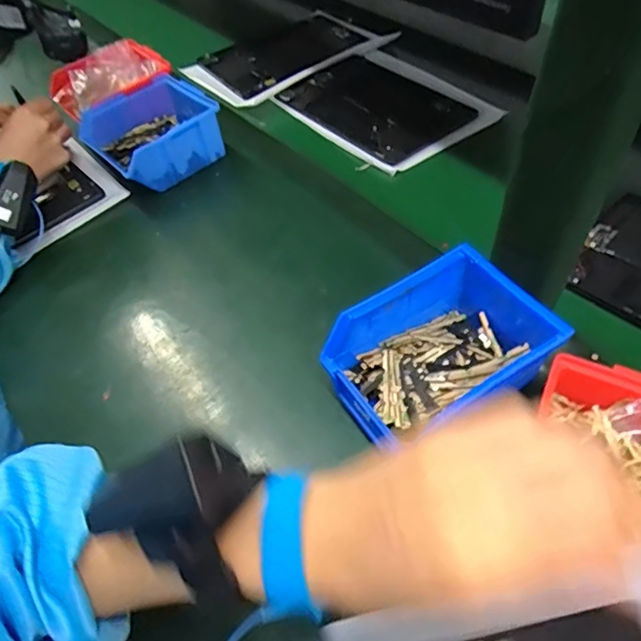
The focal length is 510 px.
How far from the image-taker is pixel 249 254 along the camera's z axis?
492 millimetres

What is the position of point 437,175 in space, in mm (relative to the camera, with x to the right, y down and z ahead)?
(138, -170, 598)

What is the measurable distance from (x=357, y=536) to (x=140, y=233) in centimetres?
43.8

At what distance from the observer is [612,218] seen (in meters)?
0.509

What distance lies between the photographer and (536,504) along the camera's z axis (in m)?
0.164

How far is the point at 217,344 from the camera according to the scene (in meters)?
0.445

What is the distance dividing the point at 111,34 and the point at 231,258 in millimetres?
463

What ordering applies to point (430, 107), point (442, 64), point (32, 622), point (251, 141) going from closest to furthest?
point (32, 622) → point (251, 141) → point (430, 107) → point (442, 64)

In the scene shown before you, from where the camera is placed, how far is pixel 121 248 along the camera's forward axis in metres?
0.536

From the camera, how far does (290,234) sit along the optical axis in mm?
504

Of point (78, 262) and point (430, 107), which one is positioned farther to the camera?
point (430, 107)

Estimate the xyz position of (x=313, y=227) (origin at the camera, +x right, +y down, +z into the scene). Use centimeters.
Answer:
(-0.7, -9.2, 50.5)

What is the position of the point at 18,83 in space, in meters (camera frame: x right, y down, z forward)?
(-0.384, -0.302, 0.646)

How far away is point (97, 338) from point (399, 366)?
0.284m

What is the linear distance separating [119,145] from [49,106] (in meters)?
0.097

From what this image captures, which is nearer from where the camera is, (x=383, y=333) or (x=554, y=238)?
(x=554, y=238)

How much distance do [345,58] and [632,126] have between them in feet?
1.795

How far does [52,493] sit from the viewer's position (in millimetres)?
259

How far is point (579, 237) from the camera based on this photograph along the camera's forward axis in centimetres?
34.4

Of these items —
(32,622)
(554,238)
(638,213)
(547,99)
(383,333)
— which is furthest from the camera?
(638,213)

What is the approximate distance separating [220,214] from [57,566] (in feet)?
1.259

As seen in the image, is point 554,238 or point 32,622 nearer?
point 32,622

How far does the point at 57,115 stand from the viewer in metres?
0.600
